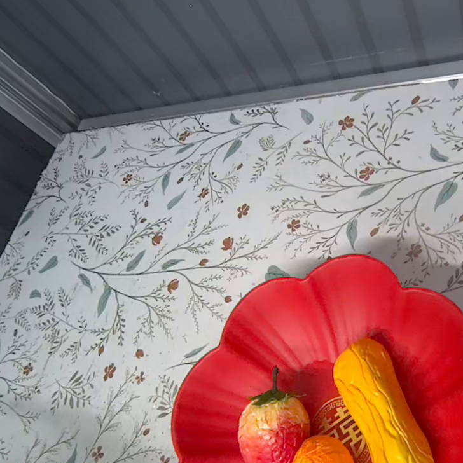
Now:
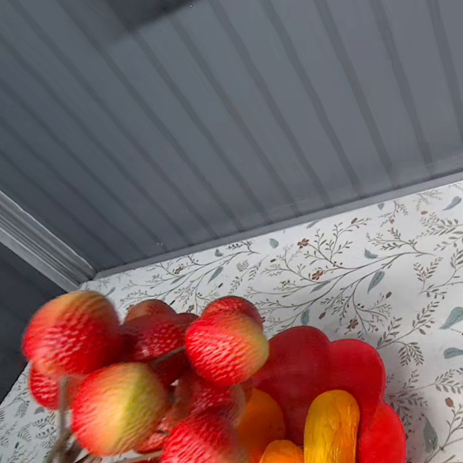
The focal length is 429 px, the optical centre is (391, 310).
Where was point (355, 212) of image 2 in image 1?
[417, 87]
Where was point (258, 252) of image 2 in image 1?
[287, 127]
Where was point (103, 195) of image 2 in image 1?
[78, 19]
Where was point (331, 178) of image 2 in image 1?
[386, 33]
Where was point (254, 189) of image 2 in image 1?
[280, 34]
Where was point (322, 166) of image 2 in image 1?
[376, 12]
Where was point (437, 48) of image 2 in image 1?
out of view
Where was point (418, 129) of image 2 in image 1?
out of view
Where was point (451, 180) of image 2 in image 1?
out of view
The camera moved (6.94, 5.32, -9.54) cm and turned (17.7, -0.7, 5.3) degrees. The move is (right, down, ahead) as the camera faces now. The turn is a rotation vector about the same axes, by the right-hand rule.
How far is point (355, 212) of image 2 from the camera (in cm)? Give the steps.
Match in image 1: (417, 87)
Lens distortion: small, but non-square pixels can throw off triangulation
Estimated depth ≈ 59.8 cm
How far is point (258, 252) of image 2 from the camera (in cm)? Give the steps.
Match in image 1: (287, 127)
Lens distortion: small, but non-square pixels can throw off triangulation
Estimated depth ≈ 63.3 cm
